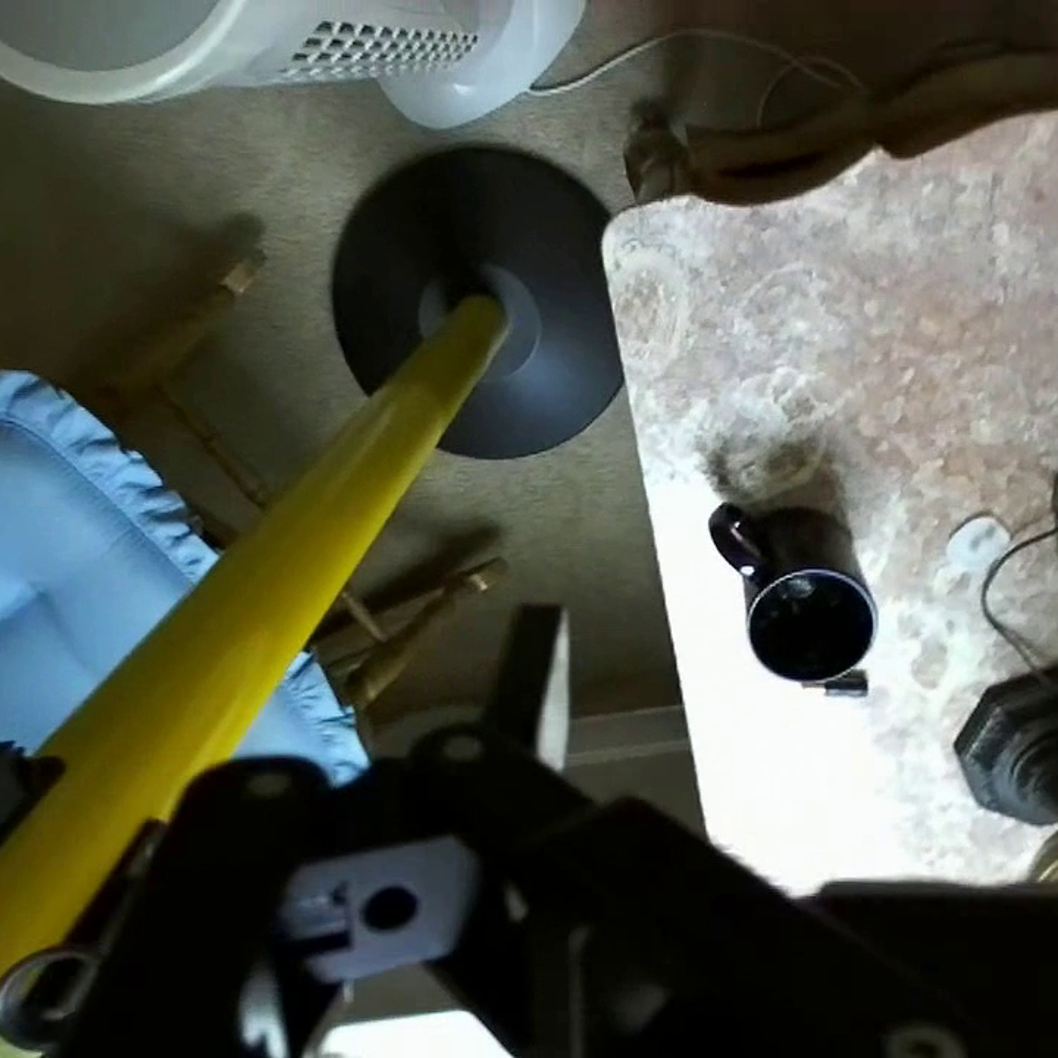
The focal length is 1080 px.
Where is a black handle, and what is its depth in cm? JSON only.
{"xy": [733, 531], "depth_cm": 68.0}
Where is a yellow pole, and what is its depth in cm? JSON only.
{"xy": [159, 725], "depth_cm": 42.4}
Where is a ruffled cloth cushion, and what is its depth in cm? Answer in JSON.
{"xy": [28, 560], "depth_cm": 88.5}
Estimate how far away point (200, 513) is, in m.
0.92
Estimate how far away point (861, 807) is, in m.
0.84
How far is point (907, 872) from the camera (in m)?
0.87
